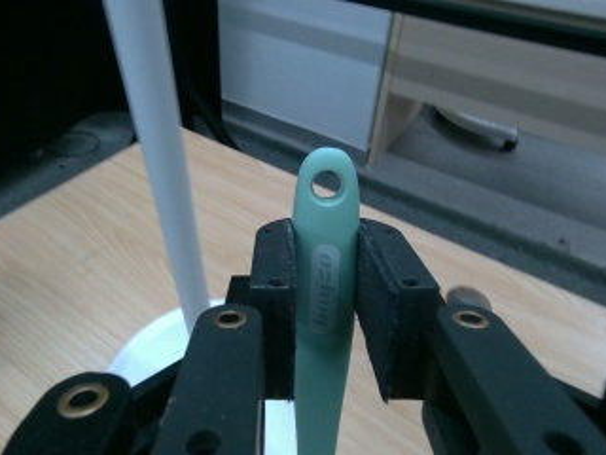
- From the camera's point of view, is the spot at <29, 57> or the spot at <404, 103> farther away?
= spot at <404, 103>
- How far from the camera would you say the spot at <510, 152> is? Use centimetres.
= 178
- distance camera the spot at <408, 152>
Use centimetres.
= 175
- What distance is the spot at <273, 181> from the camera at? Use centimetres.
= 61
